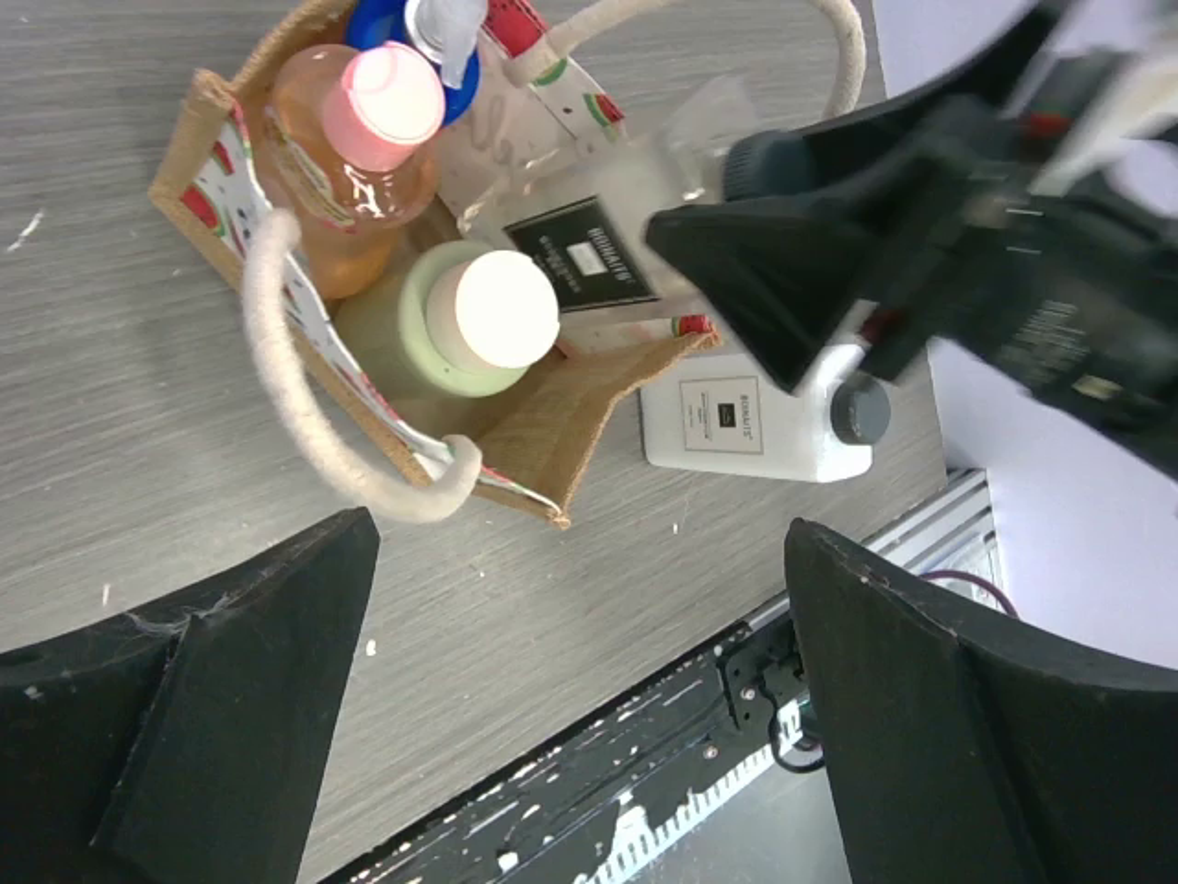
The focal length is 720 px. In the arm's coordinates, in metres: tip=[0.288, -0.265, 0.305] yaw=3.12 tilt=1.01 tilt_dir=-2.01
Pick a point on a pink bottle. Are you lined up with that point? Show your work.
Pink bottle: pixel (354, 115)
Where the gripper would land, going straight down: (294, 475)
Offset right in the image ≈ -0.023 m, after correcting for the viewing angle (in raw pixels, the point is right of the landing spot)
Offset up in the image ≈ 0.115 m
Image right, in the arm's axes = (cos(yaw), sin(yaw)) = (cos(3.12), sin(3.12)) = (-1.000, 0.022)
Image up, in the arm's axes = (-sin(yaw), cos(yaw)) = (-0.022, -1.000)
Move = offset right · image right + offset up · image up = -0.023 · (-1.000, 0.022) + 0.115 · (-0.022, -1.000) = (0.020, -0.116) m
Target = tip + move = (0.288, -0.265) + (0.020, -0.116) = (0.308, -0.381) m
Length of the move = √(0.020² + (-0.116)²) = 0.118 m
Lined up (within 0.02 m)? 0.118 ≥ 0.02, so no
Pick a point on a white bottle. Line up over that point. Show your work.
White bottle: pixel (718, 415)
Where the gripper would land, going straight down: (294, 475)
Offset right in the image ≈ 0.233 m
Offset up in the image ≈ 0.038 m
Image right, in the arm's axes = (cos(yaw), sin(yaw)) = (cos(3.12), sin(3.12)) = (-1.000, 0.022)
Image up, in the arm's axes = (-sin(yaw), cos(yaw)) = (-0.022, -1.000)
Move = offset right · image right + offset up · image up = 0.233 · (-1.000, 0.022) + 0.038 · (-0.022, -1.000) = (-0.234, -0.033) m
Target = tip + move = (0.288, -0.265) + (-0.234, -0.033) = (0.054, -0.298) m
Length of the move = √((-0.234)² + (-0.033)²) = 0.236 m
Lined up before moving (within 0.02 m)? 0.236 ≥ 0.02, so no
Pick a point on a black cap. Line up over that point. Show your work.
Black cap: pixel (860, 409)
Where the gripper would land, going straight down: (294, 475)
Offset right in the image ≈ 0.246 m
Offset up in the image ≈ 0.038 m
Image right, in the arm's axes = (cos(yaw), sin(yaw)) = (cos(3.12), sin(3.12)) = (-1.000, 0.022)
Image up, in the arm's axes = (-sin(yaw), cos(yaw)) = (-0.022, -1.000)
Move = offset right · image right + offset up · image up = 0.246 · (-1.000, 0.022) + 0.038 · (-0.022, -1.000) = (-0.247, -0.033) m
Target = tip + move = (0.288, -0.265) + (-0.247, -0.033) = (0.041, -0.298) m
Length of the move = √((-0.247)² + (-0.033)²) = 0.249 m
Lined up before moving (within 0.02 m)? 0.249 ≥ 0.02, so no
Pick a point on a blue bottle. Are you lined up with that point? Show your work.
Blue bottle: pixel (438, 28)
Where the gripper would land, going straight down: (294, 475)
Offset right in the image ≈ 0.010 m
Offset up in the image ≈ 0.162 m
Image right, in the arm's axes = (cos(yaw), sin(yaw)) = (cos(3.12), sin(3.12)) = (-1.000, 0.022)
Image up, in the arm's axes = (-sin(yaw), cos(yaw)) = (-0.022, -1.000)
Move = offset right · image right + offset up · image up = 0.010 · (-1.000, 0.022) + 0.162 · (-0.022, -1.000) = (-0.014, -0.162) m
Target = tip + move = (0.288, -0.265) + (-0.014, -0.162) = (0.274, -0.427) m
Length of the move = √((-0.014)² + (-0.162)²) = 0.163 m
Lined up (within 0.02 m)? 0.163 ≥ 0.02, so no
